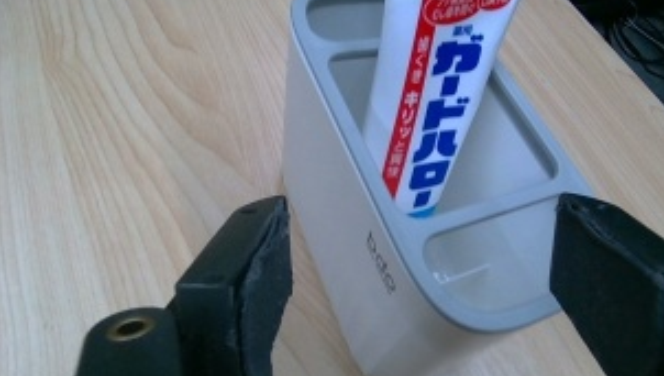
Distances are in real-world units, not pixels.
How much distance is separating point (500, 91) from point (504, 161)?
2.9cm

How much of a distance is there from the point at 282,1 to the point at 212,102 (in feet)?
0.368

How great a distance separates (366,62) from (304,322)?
0.128 m

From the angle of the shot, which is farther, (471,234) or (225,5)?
(225,5)

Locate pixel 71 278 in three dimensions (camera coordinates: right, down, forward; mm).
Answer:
(-119, 42, 234)

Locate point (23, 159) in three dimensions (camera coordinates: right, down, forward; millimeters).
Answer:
(-157, -15, 263)

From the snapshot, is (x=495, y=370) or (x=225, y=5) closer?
(x=495, y=370)

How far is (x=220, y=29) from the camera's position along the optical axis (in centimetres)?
33.6

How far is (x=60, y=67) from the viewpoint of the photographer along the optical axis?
0.978 feet

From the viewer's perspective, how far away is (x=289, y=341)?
0.753 ft

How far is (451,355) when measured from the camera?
0.152 meters

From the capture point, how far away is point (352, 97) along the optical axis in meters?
0.188

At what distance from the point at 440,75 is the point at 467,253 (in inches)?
3.66

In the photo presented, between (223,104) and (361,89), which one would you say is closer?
(361,89)

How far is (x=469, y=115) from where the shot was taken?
0.185 metres

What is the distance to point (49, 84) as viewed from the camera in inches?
11.44

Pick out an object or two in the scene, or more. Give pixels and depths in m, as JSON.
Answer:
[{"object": "tube", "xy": [436, 95], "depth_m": 0.176}, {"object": "holder", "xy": [359, 260], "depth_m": 0.174}]

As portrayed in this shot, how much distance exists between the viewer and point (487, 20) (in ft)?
0.547
